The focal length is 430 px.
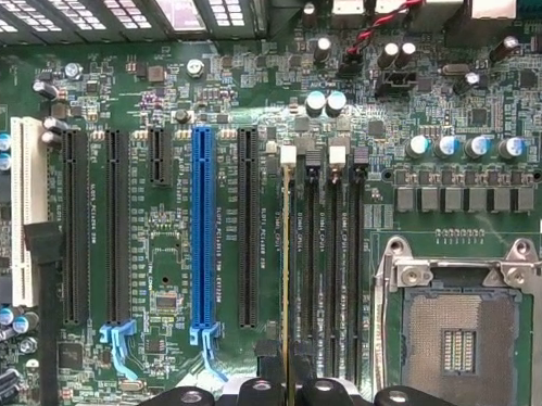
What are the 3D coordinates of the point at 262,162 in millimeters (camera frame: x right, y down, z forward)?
(-4, -19, 200)

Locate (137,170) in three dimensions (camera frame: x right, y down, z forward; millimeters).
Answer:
(-63, -15, 203)

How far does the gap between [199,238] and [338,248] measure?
0.208 feet

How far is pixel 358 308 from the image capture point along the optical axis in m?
0.193

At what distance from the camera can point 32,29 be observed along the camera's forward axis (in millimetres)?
191

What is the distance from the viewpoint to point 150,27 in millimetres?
190

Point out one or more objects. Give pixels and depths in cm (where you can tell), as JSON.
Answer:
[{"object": "processor socket", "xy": [458, 347], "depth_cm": 19.2}, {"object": "ram", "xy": [287, 271]}]

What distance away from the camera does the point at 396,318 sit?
0.637 feet

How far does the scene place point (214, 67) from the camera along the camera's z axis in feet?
0.664

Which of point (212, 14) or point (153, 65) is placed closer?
point (212, 14)

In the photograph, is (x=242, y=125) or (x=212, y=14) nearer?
(x=212, y=14)

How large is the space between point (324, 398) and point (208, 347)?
0.093m

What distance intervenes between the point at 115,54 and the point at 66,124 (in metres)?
0.040

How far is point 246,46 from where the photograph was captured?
202mm

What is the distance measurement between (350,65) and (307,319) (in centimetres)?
11.5

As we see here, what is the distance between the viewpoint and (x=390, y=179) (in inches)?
7.74

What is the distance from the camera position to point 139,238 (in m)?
0.202
